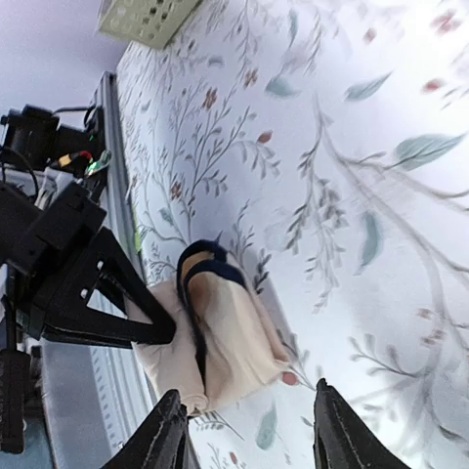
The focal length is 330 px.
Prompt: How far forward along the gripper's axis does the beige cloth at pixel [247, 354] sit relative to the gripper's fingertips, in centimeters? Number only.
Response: 5.6

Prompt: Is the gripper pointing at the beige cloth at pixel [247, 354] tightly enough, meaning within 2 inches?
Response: Yes.

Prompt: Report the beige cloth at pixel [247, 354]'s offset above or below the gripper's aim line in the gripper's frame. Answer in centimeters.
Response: 3.6 down

